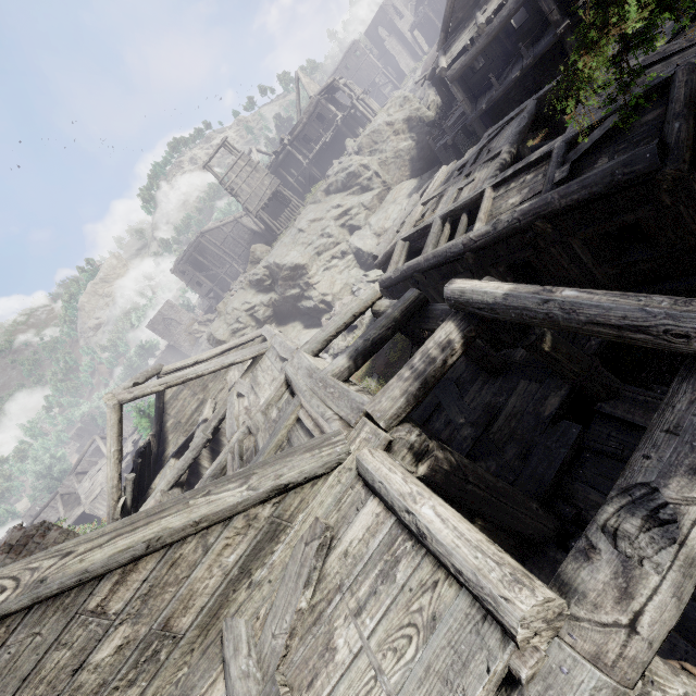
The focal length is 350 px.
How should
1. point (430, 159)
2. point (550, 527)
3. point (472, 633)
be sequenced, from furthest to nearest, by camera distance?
point (430, 159) → point (550, 527) → point (472, 633)

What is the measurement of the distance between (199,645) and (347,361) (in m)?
4.18

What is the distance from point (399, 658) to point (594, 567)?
153 cm

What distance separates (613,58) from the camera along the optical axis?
29.5 feet

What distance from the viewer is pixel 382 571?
306 centimetres

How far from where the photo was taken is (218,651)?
12.0 ft

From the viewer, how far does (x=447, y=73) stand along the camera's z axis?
17.8 metres

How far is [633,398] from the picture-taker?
4793 millimetres

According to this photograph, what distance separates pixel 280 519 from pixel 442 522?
1.87 metres

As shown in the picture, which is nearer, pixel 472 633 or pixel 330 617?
pixel 472 633

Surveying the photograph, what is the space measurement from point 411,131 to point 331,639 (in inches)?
1214

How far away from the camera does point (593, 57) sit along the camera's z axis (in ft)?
16.4

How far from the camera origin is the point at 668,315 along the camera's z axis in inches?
99.6

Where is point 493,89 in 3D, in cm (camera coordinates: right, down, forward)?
(737, -1312, 1767)

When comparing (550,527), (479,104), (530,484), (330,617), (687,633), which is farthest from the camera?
(479,104)

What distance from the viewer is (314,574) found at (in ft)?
10.9

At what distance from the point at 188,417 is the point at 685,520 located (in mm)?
17427

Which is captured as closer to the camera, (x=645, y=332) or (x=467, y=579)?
(x=467, y=579)

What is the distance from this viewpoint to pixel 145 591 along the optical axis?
3469mm

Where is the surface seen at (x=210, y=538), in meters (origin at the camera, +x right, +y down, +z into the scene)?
(-1.42, 1.98, 3.60)

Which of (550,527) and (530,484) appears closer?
(550,527)

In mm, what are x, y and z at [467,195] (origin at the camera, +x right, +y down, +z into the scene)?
(3820, -4902, 11164)

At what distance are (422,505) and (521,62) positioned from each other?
21856mm
